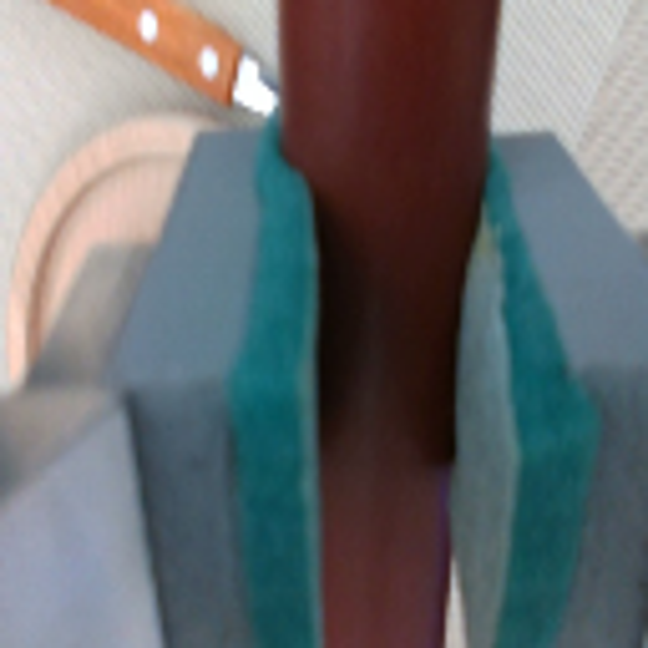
the depth at the sausage stick located at (382, 331), in cm? Number only.
Answer:
7.0
the depth at the spot at pixel (194, 326), in cm? Number only.
Answer:
5.2
the depth at the spot at pixel (78, 27), in cm? Number only.
Answer:
22.1
the depth at the spot at pixel (554, 199), in cm? Number only.
Answer:
7.0
the depth at the spot at pixel (250, 68), in cm? Number only.
Answer:
20.9
the depth at the spot at pixel (68, 270), in cm? Number only.
Answer:
24.5
Is the spot at pixel (179, 144) located more distant from the camera compared to the spot at pixel (356, 179)?
Answer:
yep
Based on this photo, what's the distance between the spot at pixel (179, 144) and the sausage stick located at (382, 331), in cm? Number only.
Answer:
16.2
